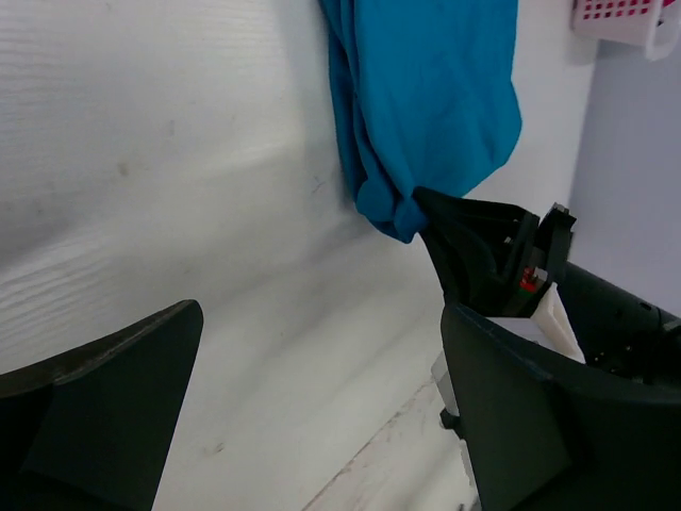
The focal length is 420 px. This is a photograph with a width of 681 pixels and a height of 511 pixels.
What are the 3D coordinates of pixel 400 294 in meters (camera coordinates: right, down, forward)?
(0.064, 0.031, 0.408)

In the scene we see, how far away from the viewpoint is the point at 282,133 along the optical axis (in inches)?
9.69

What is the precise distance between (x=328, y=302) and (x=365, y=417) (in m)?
0.162

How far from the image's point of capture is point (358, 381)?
1.278 ft

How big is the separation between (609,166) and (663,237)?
0.168m

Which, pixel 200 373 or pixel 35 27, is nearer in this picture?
pixel 35 27

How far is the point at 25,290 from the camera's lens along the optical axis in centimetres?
16.7

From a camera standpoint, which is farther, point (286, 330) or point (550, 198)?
point (550, 198)

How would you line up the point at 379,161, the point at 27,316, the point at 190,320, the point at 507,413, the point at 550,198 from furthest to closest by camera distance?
1. the point at 550,198
2. the point at 379,161
3. the point at 27,316
4. the point at 190,320
5. the point at 507,413

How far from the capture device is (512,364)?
0.296ft

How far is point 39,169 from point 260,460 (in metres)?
0.245

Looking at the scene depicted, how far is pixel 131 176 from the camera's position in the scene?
0.614ft

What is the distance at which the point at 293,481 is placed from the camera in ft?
1.151

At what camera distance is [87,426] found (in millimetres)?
83

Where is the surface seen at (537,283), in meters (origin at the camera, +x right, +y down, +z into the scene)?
(0.101, 0.011, 0.207)

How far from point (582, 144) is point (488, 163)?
1.855 feet

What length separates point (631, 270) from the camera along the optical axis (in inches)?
32.99

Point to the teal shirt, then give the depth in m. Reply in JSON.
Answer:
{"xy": [426, 96], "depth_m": 0.312}
